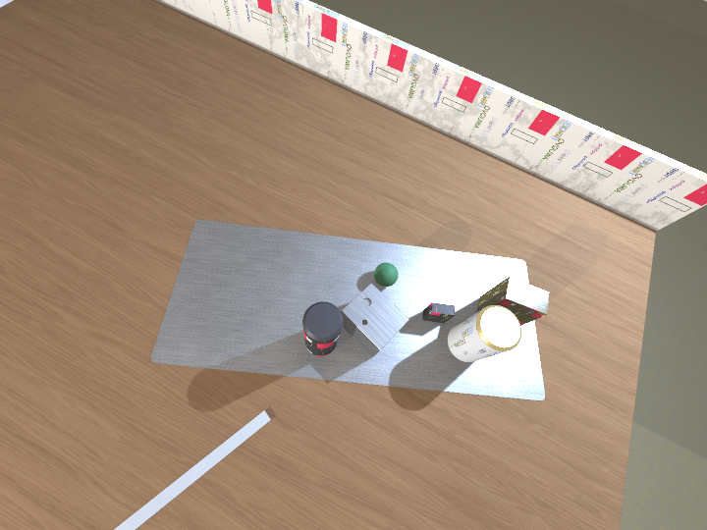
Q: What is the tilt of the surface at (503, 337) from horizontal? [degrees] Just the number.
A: 0
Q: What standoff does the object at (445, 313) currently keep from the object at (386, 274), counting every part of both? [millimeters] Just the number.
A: 68
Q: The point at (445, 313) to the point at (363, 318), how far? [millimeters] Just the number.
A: 140
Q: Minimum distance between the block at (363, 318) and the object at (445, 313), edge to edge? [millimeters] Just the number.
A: 47
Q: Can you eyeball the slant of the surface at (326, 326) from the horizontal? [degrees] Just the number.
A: 0
